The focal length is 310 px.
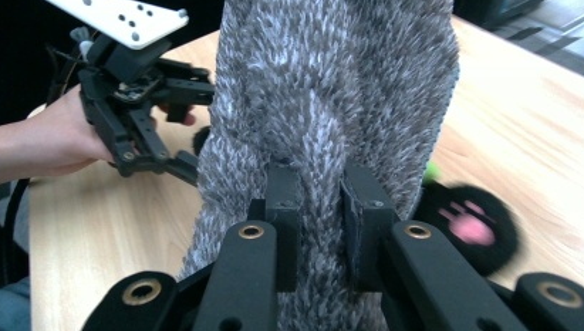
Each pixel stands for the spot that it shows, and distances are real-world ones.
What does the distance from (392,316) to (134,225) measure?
29.6cm

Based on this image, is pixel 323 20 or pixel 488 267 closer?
pixel 323 20

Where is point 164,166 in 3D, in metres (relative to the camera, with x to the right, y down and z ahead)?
(-0.092, 0.001, 0.221)

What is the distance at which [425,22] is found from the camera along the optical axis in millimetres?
105

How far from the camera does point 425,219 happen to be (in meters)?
0.146

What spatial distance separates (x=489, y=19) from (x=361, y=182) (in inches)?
62.64

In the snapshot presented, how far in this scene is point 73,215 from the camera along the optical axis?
12.56 inches

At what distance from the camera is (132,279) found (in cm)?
5.9

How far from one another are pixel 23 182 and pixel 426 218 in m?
0.426

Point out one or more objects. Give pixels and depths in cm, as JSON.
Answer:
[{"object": "pink-padded black paw", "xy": [475, 229], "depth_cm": 13.6}]

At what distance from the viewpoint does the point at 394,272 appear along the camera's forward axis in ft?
0.231

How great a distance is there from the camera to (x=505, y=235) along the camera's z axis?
134mm

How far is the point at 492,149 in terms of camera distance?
30.3cm

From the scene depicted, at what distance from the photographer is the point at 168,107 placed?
28.1cm

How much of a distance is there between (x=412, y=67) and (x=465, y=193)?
7.0cm

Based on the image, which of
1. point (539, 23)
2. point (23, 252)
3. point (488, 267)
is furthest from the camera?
point (539, 23)

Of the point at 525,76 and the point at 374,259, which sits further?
the point at 525,76

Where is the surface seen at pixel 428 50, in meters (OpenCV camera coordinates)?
(0.048, -0.040, 0.108)
